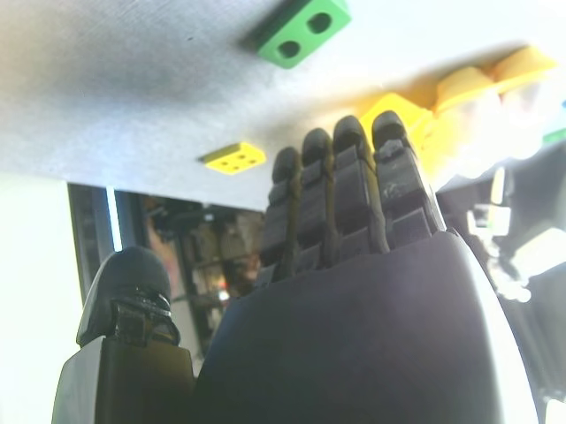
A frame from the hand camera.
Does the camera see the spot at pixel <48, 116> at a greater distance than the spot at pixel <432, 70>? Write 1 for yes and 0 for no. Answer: 0
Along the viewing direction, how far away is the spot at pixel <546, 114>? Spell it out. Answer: Twenty-one centimetres
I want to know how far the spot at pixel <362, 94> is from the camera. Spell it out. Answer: Twenty-one centimetres
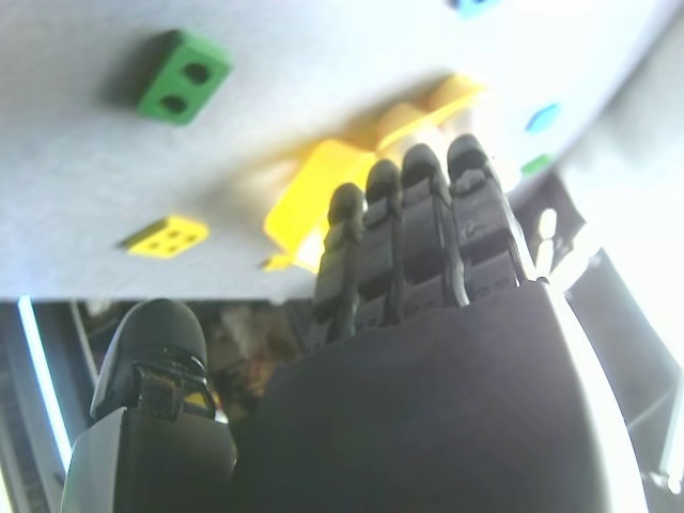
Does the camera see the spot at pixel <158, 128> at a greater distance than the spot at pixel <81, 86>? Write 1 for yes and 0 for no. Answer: 1
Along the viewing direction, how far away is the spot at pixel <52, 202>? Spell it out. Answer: Eighteen centimetres
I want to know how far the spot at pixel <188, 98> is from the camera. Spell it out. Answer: Fifteen centimetres
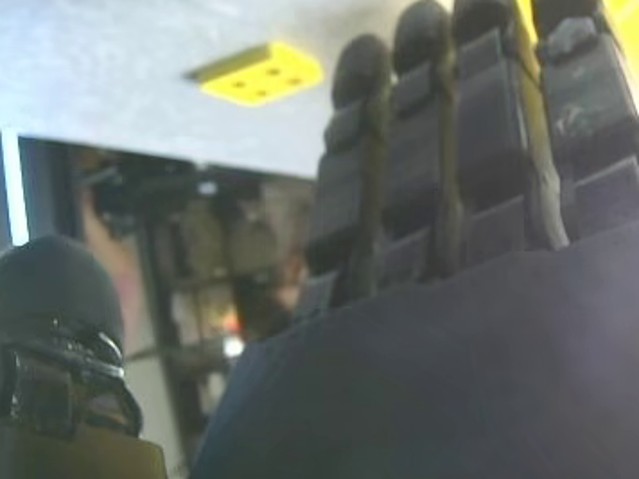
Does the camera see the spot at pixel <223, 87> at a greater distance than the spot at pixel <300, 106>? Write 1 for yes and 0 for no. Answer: 0
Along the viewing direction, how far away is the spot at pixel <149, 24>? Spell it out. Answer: Twenty-one centimetres
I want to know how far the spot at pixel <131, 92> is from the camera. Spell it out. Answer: Twenty-seven centimetres
